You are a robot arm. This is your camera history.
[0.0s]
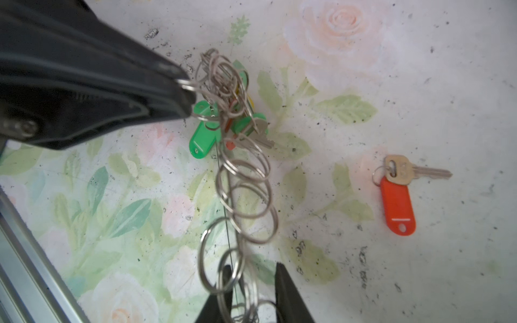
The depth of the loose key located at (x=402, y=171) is 15.8 centimeters.
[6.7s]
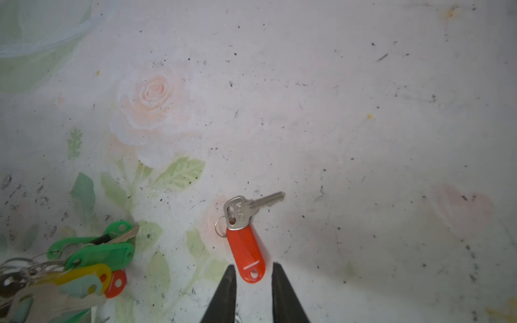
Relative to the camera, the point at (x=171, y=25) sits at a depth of 20.6 centimeters.
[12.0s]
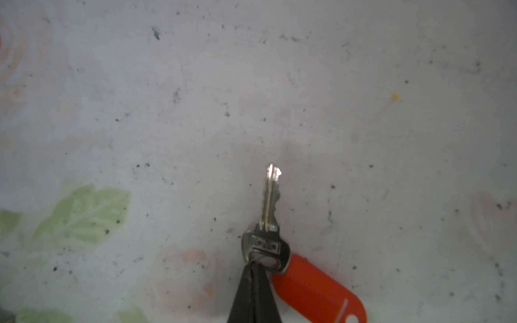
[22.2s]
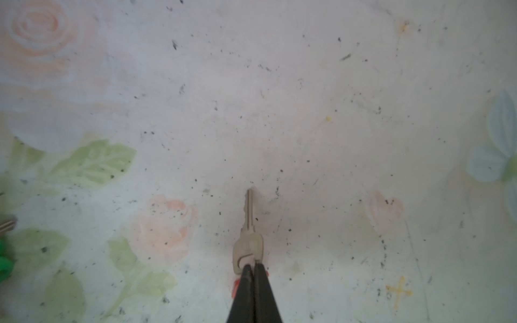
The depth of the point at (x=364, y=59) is 15.2 centimeters.
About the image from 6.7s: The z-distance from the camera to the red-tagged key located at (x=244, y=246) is 14.6 centimeters.
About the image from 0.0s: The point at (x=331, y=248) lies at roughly 15.9 centimeters from the camera.
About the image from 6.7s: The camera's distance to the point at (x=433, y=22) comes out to 15.0 centimeters.
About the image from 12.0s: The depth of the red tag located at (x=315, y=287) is 9.3 centimeters.
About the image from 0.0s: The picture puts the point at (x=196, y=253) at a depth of 17.2 centimeters.
